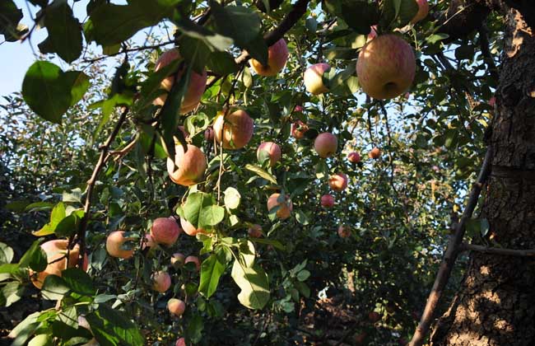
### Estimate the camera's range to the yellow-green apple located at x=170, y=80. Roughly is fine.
70 centimeters

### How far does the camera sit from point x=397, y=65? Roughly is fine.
82 centimeters

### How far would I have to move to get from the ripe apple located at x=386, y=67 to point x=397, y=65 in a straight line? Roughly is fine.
2 centimeters

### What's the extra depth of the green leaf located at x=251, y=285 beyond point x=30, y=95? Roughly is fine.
25 centimeters

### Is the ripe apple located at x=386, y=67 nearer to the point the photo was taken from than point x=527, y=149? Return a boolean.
true

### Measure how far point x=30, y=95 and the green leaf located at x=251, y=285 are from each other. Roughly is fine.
42 centimeters

